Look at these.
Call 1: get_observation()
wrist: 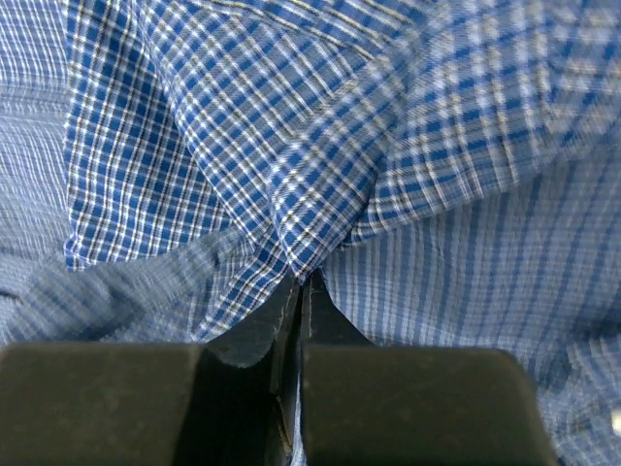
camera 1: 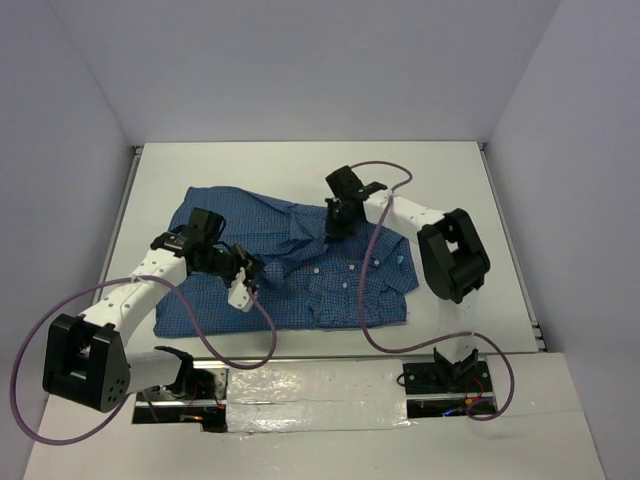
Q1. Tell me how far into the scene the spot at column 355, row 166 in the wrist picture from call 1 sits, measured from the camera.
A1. 13.3 cm.

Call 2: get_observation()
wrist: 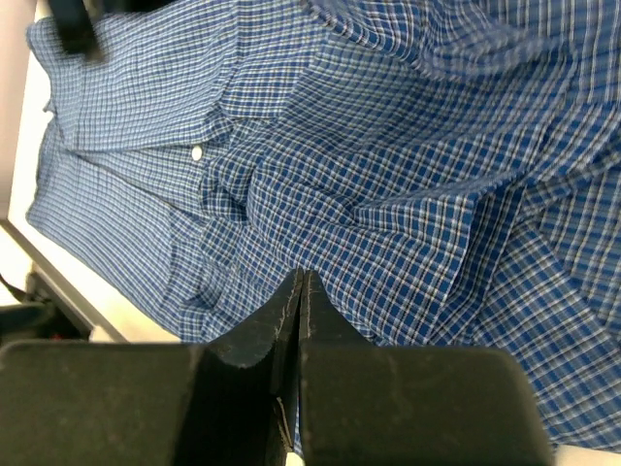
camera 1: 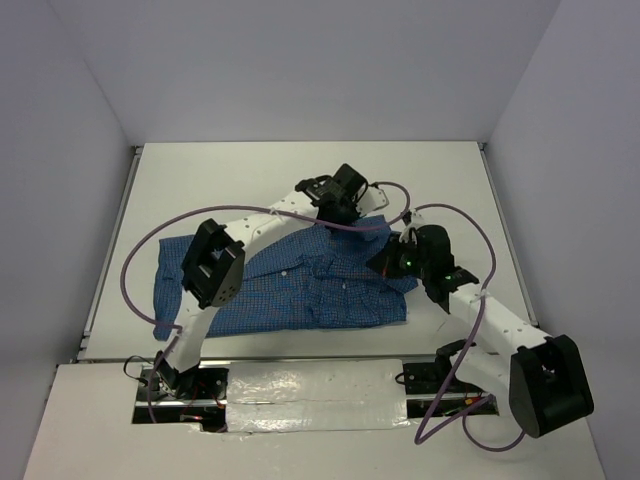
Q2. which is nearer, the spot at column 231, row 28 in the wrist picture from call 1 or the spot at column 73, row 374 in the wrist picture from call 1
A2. The spot at column 73, row 374 in the wrist picture from call 1.

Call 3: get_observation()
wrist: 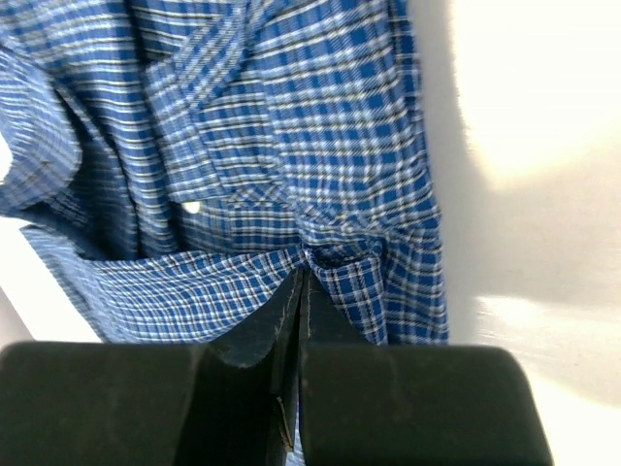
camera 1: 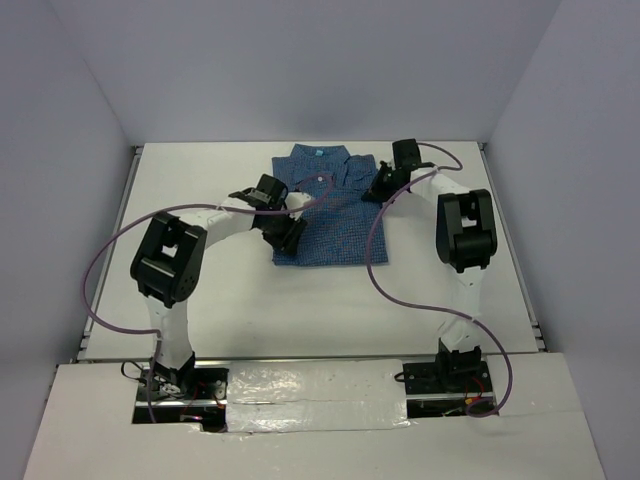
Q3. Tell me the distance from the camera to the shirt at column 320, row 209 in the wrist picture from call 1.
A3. 13.2 cm.

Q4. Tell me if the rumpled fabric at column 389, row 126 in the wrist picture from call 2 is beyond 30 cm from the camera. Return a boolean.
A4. False

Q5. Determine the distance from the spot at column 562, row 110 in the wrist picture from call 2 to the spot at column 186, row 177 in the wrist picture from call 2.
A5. 28.5 cm.

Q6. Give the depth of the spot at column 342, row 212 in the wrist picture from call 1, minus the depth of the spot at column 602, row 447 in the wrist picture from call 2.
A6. -2.3 cm.

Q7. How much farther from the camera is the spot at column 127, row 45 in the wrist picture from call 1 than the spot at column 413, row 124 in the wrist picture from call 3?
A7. 3.8 cm.

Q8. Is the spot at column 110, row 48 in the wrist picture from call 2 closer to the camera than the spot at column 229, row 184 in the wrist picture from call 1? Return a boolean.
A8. False

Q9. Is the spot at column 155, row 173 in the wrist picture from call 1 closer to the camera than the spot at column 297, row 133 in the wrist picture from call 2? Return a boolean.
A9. True

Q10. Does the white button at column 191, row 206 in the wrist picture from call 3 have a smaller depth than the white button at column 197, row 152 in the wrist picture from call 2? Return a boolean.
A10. True

